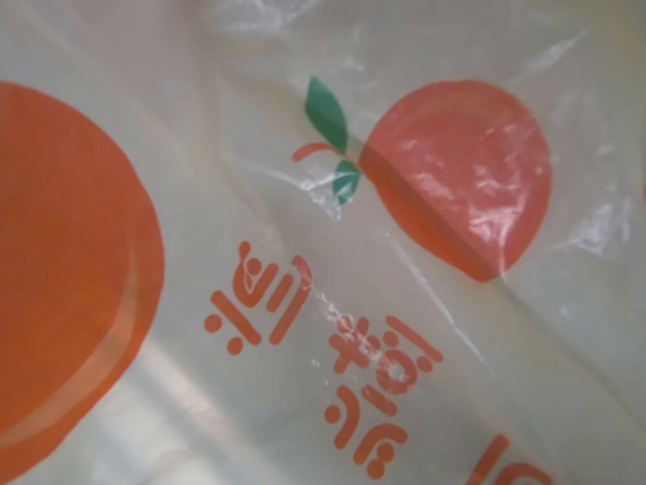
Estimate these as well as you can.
camera to the spot at (549, 182) distance pls
Give it in cm. Roughly is fine. Number only.
10
The spot at (365, 62) — depth (cm)? Roughly is fine. Number only.
11
The spot at (516, 73) is less than 22cm from camera, true? Reply YES or NO.
YES
If I'm looking through this camera, how far away is the spot at (416, 136) (cm)? Roughly is fine. Number only.
10
